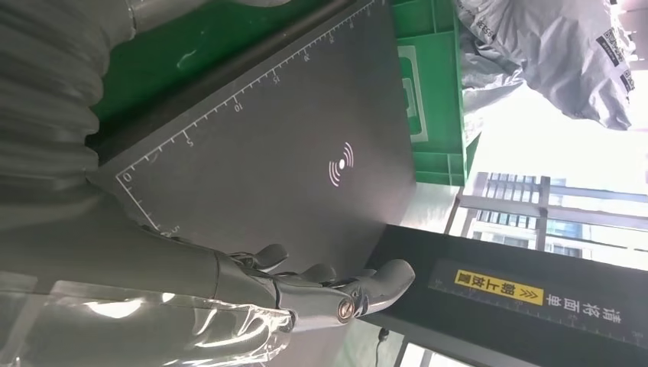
Q: Between the point at 121,191 and the point at 510,24, which is nearer the lens?
A: That would be the point at 121,191.
Q: Not the pixel distance, the real one: how far is the point at 108,129 from the point at 328,342?
A: Best guess: 32 cm.
Q: Is the point at 108,129 nearer the camera than the point at 328,342, or is it the reverse?
A: The point at 108,129, I think.
Q: Give me the direct distance from the point at 121,191 to the point at 510,24.
A: Estimated: 46 cm.
